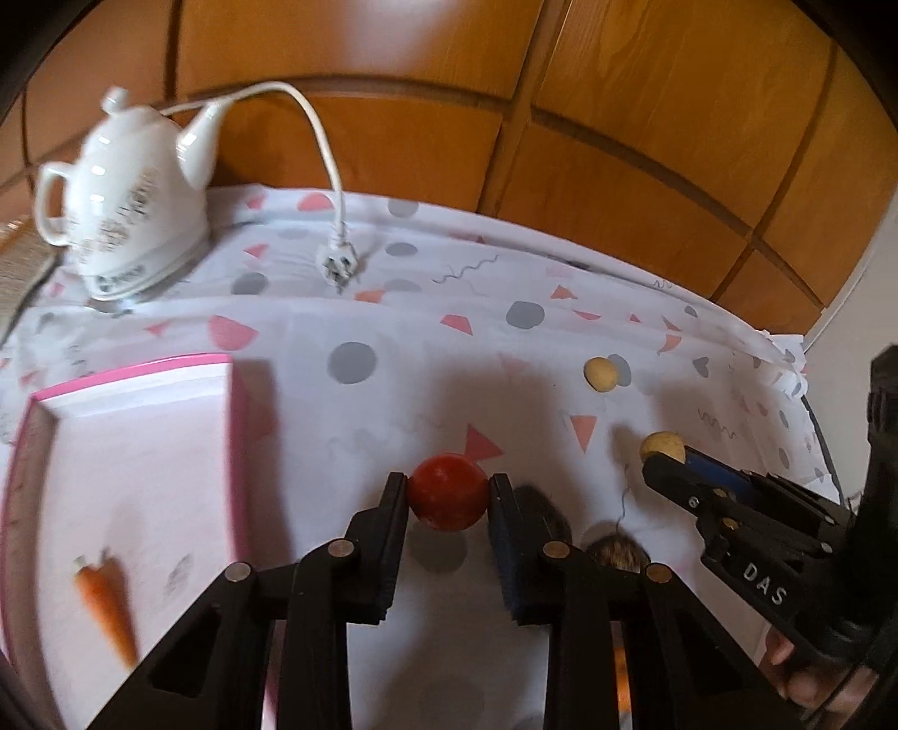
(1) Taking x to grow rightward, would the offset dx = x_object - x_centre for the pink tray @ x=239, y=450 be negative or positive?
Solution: negative
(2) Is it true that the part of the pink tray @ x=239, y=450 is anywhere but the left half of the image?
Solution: no
